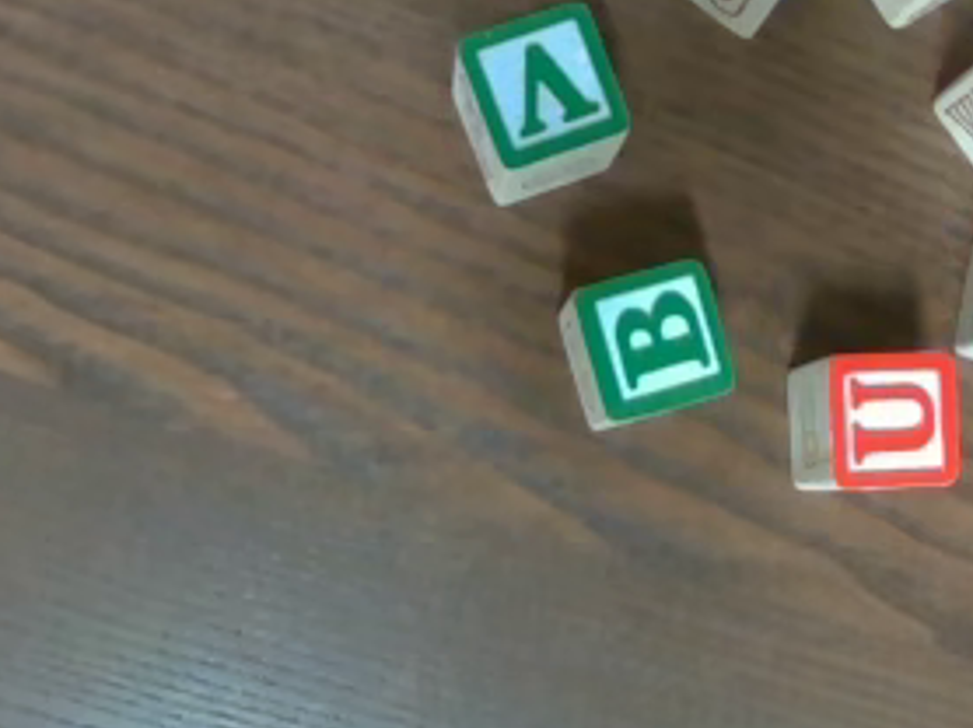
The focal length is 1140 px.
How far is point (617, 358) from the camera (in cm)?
24.6
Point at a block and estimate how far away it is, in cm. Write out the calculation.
Location: (530, 82)
Edge pixels: (467, 127), (613, 78)
Span in the image = √((613 − 467)² + (127 − 78)²) = 154 px
Real span ≈ 3.3 cm
Depth = focal length × real span / span in the image = 1140 × 3.3 / 154 = 24.4 cm
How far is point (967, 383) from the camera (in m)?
0.29
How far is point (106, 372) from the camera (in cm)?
25.8
